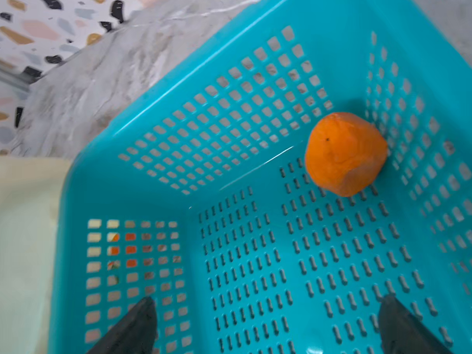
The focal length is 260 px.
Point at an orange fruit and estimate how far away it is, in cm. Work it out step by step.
Pixel: (347, 145)
Edge pixels: (309, 136), (379, 171)
Size in pixels = √((379 − 309)² + (171 − 136)²) = 78 px
Actual size ≈ 5.2 cm
Depth = focal length × actual size / size in pixels = 260 × 5.2 / 78 = 17.3 cm
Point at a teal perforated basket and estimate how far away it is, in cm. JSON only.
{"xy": [199, 220], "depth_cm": 26.7}
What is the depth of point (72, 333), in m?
0.17
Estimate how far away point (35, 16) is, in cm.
51.5
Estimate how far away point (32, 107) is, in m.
0.60
